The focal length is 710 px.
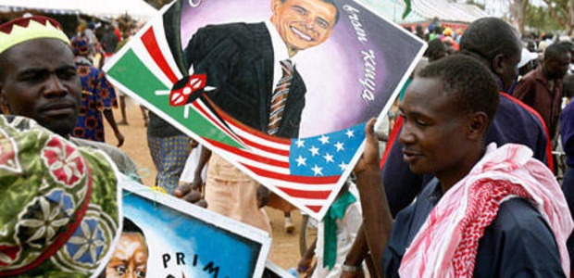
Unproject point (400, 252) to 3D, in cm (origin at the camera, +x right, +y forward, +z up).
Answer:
(38, 239, -38)

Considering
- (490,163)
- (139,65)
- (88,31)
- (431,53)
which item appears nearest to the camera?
(490,163)

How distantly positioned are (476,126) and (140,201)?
43.2 inches

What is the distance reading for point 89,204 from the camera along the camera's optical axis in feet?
4.56

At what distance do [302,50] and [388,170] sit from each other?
29.5 inches

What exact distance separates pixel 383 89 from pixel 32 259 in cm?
165

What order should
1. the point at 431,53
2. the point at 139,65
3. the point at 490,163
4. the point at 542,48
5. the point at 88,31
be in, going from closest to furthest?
the point at 490,163 < the point at 139,65 < the point at 431,53 < the point at 542,48 < the point at 88,31

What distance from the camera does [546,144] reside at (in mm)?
3139

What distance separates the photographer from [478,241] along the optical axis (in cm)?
195

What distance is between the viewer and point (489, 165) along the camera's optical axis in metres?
2.05

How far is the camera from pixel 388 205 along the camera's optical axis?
287cm

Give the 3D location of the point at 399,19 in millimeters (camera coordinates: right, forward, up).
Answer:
(702, 4461, 743)

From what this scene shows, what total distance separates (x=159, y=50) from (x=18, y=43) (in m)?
0.50

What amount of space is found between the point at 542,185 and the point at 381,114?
0.75 metres

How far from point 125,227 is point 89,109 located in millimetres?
3967

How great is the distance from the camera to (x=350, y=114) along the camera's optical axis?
2.66 meters

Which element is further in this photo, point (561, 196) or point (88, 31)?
point (88, 31)

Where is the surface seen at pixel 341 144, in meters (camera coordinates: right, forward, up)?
(0.20, 2.64, -0.02)

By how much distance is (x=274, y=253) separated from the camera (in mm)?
6141

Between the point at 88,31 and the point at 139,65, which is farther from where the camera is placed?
the point at 88,31

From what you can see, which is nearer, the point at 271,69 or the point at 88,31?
the point at 271,69

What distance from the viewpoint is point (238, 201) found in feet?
18.5

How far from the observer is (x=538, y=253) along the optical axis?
73.4 inches
